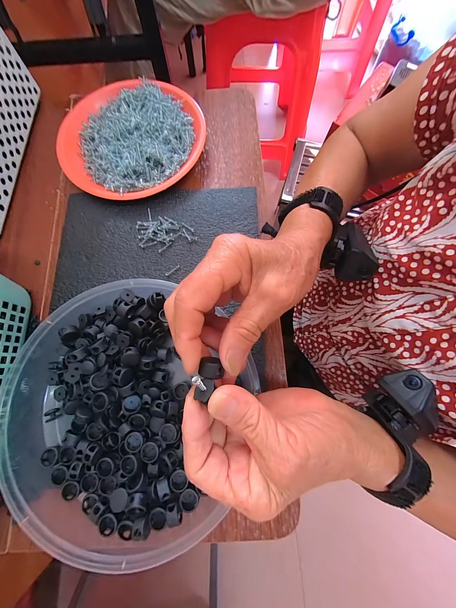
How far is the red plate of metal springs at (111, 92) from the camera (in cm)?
29.7
